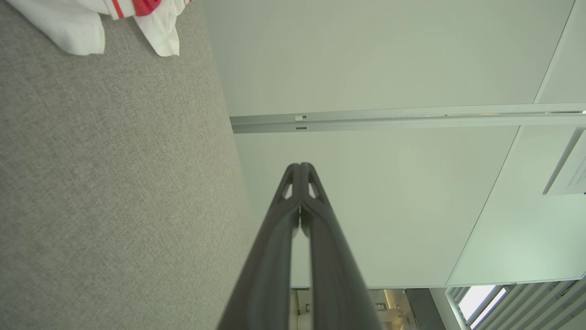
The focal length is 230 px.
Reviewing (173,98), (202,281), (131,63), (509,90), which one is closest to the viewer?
(131,63)

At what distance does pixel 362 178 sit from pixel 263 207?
1.400 feet

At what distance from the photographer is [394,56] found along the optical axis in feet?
2.03

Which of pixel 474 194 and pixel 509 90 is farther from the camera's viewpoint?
pixel 474 194

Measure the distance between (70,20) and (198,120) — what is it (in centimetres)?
16.9

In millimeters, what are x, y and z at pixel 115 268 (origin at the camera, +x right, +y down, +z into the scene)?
(-133, 83, 162)

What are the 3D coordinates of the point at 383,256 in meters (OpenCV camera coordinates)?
(0.451, 0.488, 1.095)

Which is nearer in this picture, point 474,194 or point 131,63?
point 131,63

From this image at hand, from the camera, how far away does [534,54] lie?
0.59m

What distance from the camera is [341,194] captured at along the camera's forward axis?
90.4cm

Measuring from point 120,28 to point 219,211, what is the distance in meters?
0.25

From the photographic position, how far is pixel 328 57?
632 mm

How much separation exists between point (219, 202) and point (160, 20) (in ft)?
0.79

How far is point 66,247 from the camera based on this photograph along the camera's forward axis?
0.424ft

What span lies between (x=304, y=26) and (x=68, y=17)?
0.57m

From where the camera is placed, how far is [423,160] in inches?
31.58

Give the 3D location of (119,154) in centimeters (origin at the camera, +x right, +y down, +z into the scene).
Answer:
(-13.3, -0.3, 16.7)

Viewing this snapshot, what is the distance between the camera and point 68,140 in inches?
5.17

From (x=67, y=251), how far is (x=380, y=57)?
71.2cm

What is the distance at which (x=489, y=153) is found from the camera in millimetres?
775

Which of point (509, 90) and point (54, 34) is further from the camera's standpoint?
point (509, 90)

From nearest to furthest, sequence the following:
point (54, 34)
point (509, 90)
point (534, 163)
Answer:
point (54, 34) → point (509, 90) → point (534, 163)

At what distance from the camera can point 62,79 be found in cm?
12.7
